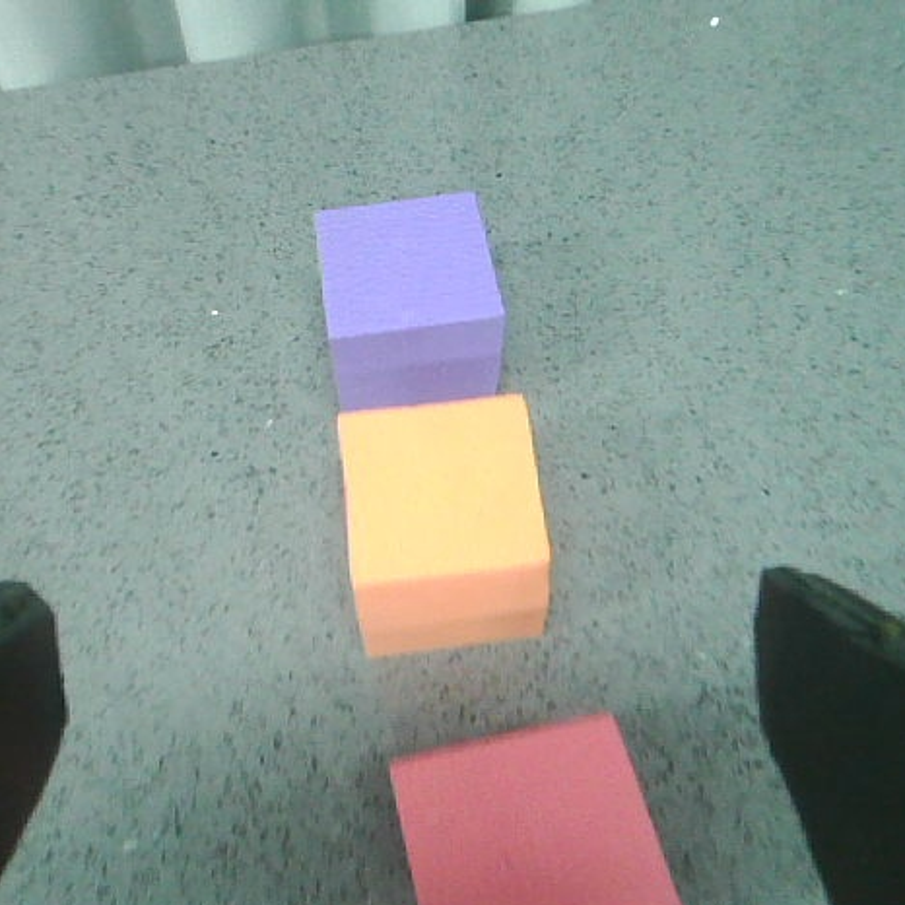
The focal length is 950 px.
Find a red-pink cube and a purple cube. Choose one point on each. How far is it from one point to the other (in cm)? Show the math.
Red-pink cube: at (529, 834), depth ≈ 23.1 cm
Purple cube: at (412, 300), depth ≈ 32.4 cm
Offset across the image ≈ 14.3 cm
Depth offset = 32.4 - 23.1 = 9.3 cm
Straight-line distance = sqrt(offset across the image^2 + depth offset^2) = sqrt(14.3^2 + 9.3^2) = 17.1 cm
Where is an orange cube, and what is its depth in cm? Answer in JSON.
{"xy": [447, 535], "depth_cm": 27.5}
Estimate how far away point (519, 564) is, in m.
0.269
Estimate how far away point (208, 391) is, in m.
0.382
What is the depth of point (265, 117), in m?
0.469
